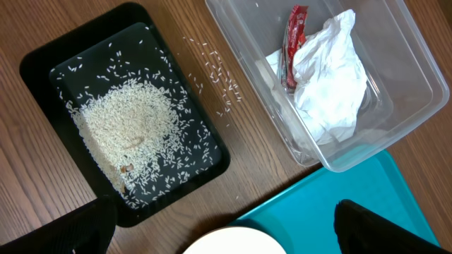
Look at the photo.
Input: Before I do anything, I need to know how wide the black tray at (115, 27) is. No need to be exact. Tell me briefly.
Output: Something like 8 inches.
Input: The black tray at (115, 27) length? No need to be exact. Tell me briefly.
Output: around 11 inches
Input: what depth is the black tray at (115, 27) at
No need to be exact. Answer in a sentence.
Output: It's 13 inches away.
